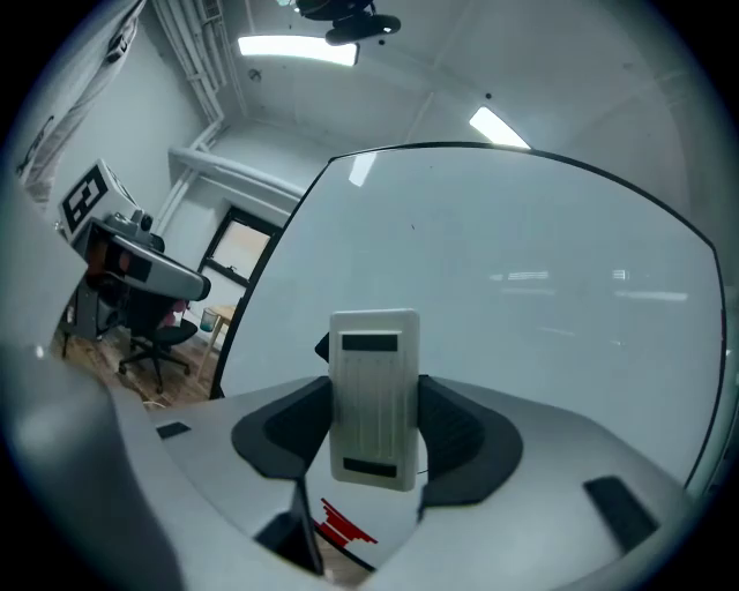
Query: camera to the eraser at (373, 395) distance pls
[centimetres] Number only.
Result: 8.7
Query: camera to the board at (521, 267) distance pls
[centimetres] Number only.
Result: 19.6
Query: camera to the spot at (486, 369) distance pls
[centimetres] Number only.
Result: 18.1
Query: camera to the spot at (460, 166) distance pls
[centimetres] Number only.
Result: 29.0
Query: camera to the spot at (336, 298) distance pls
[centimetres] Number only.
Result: 31.6
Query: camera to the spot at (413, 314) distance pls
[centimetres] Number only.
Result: 9.4
